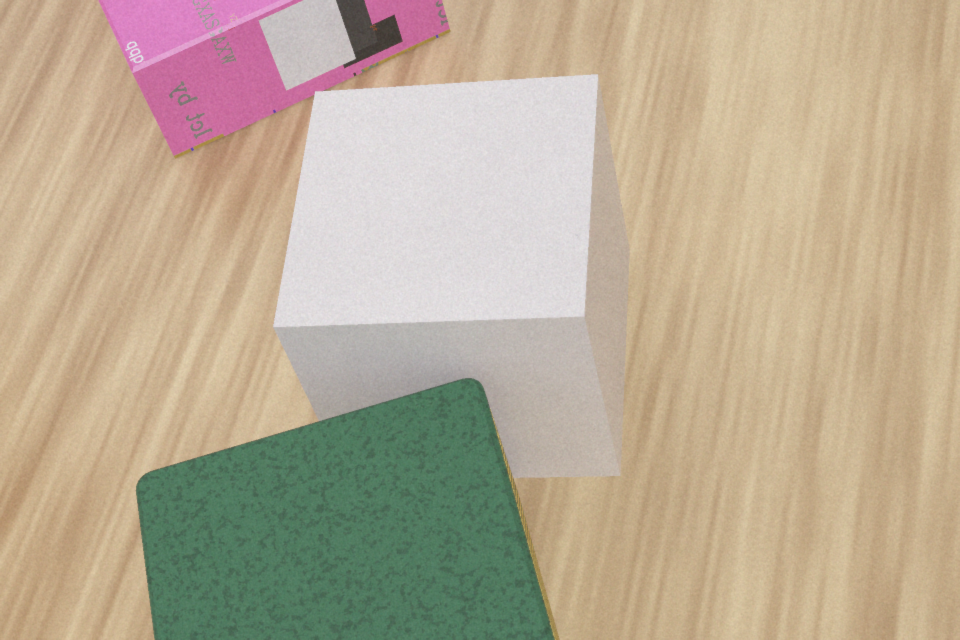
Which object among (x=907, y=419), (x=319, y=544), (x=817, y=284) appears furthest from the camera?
(x=817, y=284)

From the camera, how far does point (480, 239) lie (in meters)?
0.292

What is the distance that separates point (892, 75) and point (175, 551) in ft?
0.600

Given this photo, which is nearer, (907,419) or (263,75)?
(907,419)

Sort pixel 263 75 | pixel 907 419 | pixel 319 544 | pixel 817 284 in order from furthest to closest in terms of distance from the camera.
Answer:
1. pixel 263 75
2. pixel 817 284
3. pixel 907 419
4. pixel 319 544

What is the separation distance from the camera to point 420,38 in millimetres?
392

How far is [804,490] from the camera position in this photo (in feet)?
1.028

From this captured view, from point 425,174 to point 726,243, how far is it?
7.5 cm

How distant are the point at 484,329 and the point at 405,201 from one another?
0.030 meters

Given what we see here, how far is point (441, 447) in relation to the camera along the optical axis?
11.24 inches

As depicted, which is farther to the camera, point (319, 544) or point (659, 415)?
point (659, 415)

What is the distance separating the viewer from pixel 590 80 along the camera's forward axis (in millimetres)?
308

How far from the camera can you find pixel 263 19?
0.369 metres

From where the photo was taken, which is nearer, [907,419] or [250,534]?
[250,534]

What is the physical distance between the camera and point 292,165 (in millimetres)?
381

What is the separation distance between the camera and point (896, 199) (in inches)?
13.64

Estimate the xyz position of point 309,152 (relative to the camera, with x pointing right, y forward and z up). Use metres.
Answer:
(-0.031, 0.311, 0.030)

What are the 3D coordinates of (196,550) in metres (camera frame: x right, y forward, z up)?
(-0.046, 0.283, -0.038)

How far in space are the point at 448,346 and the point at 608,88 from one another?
10.8 centimetres

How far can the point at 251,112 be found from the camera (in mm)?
387

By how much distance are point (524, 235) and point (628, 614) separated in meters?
0.070

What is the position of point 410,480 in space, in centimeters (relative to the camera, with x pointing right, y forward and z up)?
(-1.1, 28.3, -2.6)

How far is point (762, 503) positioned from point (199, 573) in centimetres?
10.2
